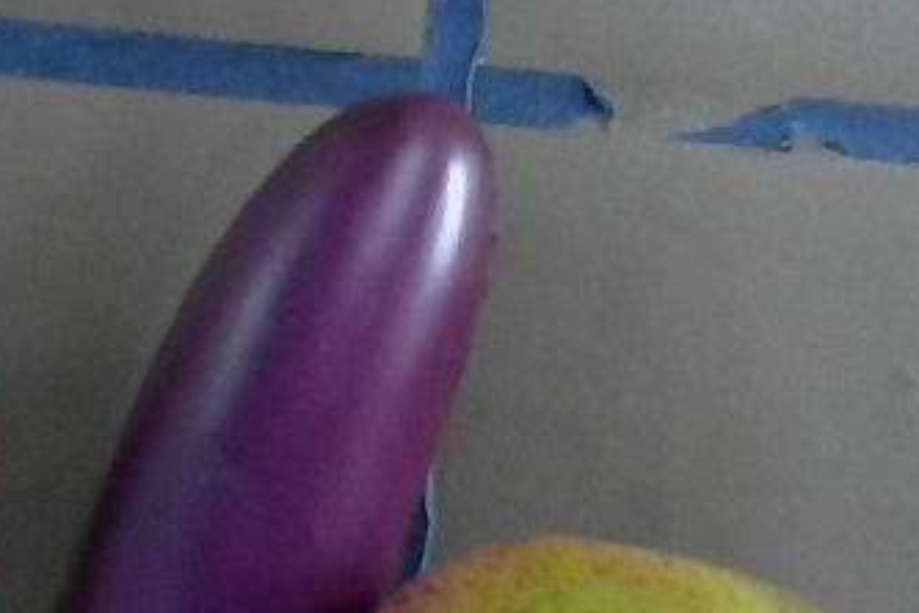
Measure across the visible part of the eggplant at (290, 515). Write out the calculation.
Real size ≈ 4.3 cm
Edge pixels: (117, 458), (402, 553)
Size in pixels = √((402 - 117)² + (553 - 458)²) = 300 px
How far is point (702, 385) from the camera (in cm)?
21.1
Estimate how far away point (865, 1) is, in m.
0.226
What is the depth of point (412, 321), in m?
0.174
